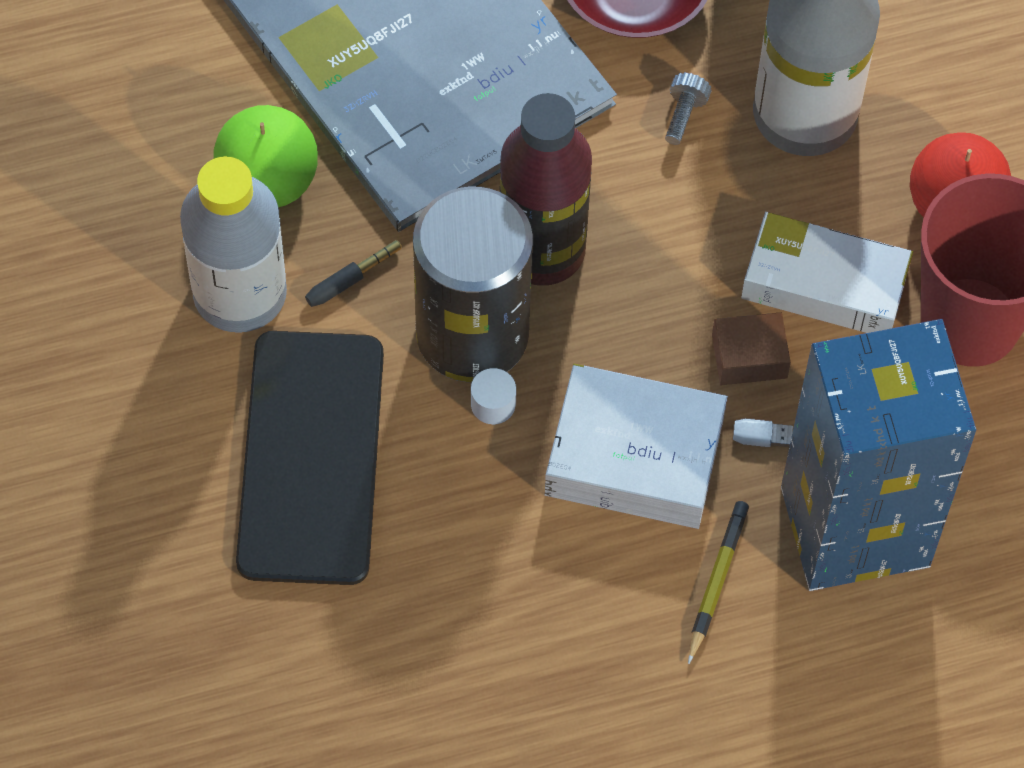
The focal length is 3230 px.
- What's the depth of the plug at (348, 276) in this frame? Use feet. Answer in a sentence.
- Measured from the camera, the plug at (348, 276) is 6.2 feet away.
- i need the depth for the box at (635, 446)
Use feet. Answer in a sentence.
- The image puts the box at (635, 446) at a depth of 6.0 feet.
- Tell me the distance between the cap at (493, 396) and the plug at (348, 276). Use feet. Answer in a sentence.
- The plug at (348, 276) lies at a distance from the cap at (493, 396) of about 0.4 feet.
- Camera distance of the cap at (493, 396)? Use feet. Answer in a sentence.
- The scene depth at the cap at (493, 396) is 6.1 feet.
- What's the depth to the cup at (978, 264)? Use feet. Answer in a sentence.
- The cup at (978, 264) sits 6.2 feet from the camera.
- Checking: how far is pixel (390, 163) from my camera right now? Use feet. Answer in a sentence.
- Looking through the camera, pixel (390, 163) is about 6.3 feet away.
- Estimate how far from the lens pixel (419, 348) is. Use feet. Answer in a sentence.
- Measured from the camera, pixel (419, 348) is 6.2 feet away.
